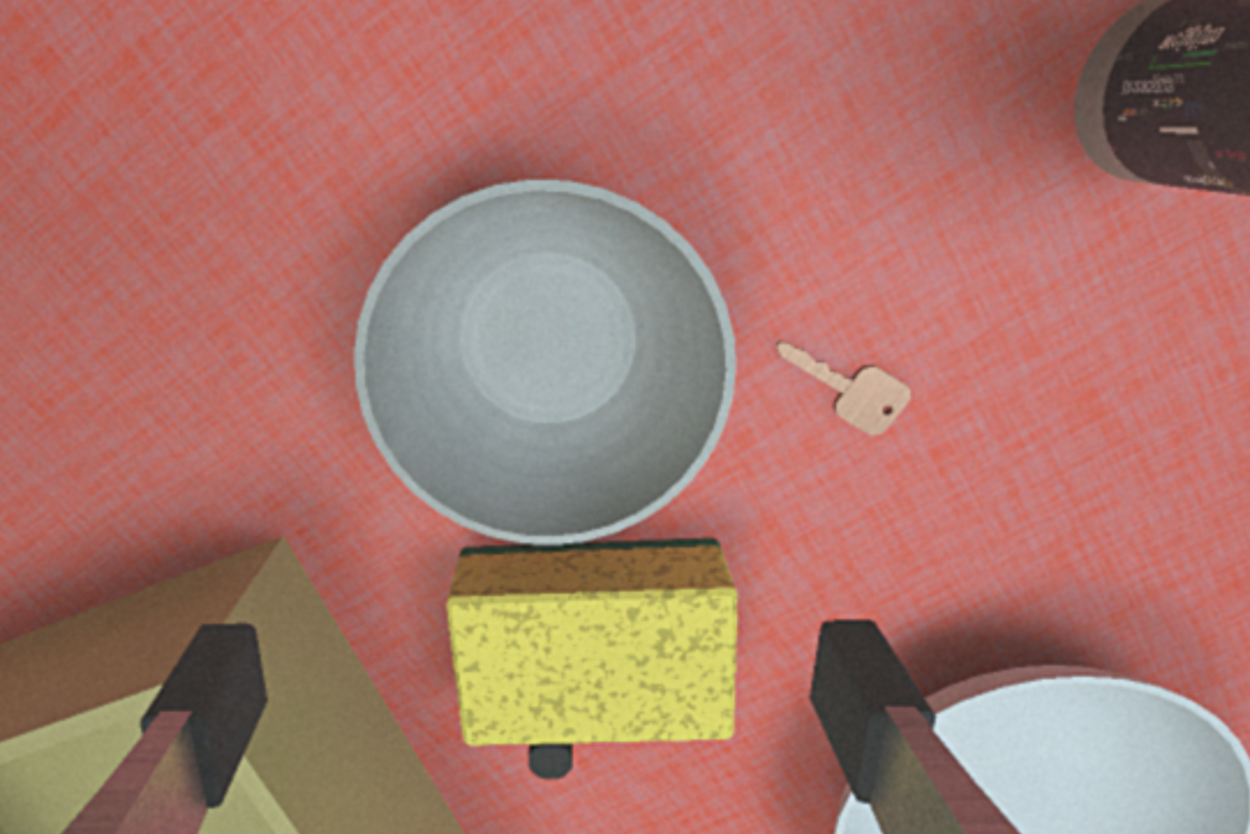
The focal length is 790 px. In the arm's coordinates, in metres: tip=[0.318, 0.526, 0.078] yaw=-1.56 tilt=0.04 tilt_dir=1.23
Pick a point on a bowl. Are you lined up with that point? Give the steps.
Bowl: at (544, 361)
Where the gripper would land: (555, 381)
Offset right in the image ≈ -0.005 m
Offset up in the image ≈ 0.007 m
Image right, in the arm's axes = (cos(yaw), sin(yaw)) = (cos(-1.56), sin(-1.56)) = (0.011, -1.000)
Image up, in the arm's axes = (-sin(yaw), cos(yaw)) = (1.000, 0.011)
Move = offset right × image right + offset up × image up = -0.005 × (0.011, -1.000) + 0.007 × (1.000, 0.011) = (0.007, 0.005) m
Goal = tip + move = (0.318, 0.526) + (0.007, 0.005) = (0.325, 0.531) m
Distance to move = √(0.007² + 0.005²) = 0.009 m
Lined up (within 0.02 m)? 0.009 < 0.02, so yes
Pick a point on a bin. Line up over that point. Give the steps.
Bin: at (8, 814)
Where the gripper would land: (555, 381)
Offset right in the image ≈ -0.262 m
Offset up in the image ≈ -0.223 m
Image right, in the arm's axes = (cos(yaw), sin(yaw)) = (cos(-1.56), sin(-1.56)) = (0.011, -1.000)
Image up, in the arm's axes = (-sin(yaw), cos(yaw)) = (1.000, 0.011)
Move = offset right × image right + offset up × image up = -0.262 × (0.011, -1.000) + (-0.223) × (1.000, 0.011) = (-0.226, 0.260) m
Goal = tip + move = (0.318, 0.526) + (-0.226, 0.260) = (0.092, 0.786) m
Distance to move = √((-0.226)² + 0.260²) = 0.344 m
Already lined up (within 0.02 m)? 0.344 ≥ 0.02, so no
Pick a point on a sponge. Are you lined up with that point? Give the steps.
Sponge: at (594, 641)
Where the gripper would land: (555, 381)
Offset right in the image ≈ 0.015 m
Offset up in the image ≈ -0.088 m
Image right, in the arm's axes = (cos(yaw), sin(yaw)) = (cos(-1.56), sin(-1.56)) = (0.011, -1.000)
Image up, in the arm's axes = (-sin(yaw), cos(yaw)) = (1.000, 0.011)
Move = offset right × image right + offset up × image up = 0.015 × (0.011, -1.000) + (-0.088) × (1.000, 0.011) = (-0.088, -0.016) m
Goal = tip + move = (0.318, 0.526) + (-0.088, -0.016) = (0.230, 0.510) m
Distance to move = √((-0.088)² + (-0.016)²) = 0.089 m
Lined up (within 0.02 m)? 0.089 ≥ 0.02, so no
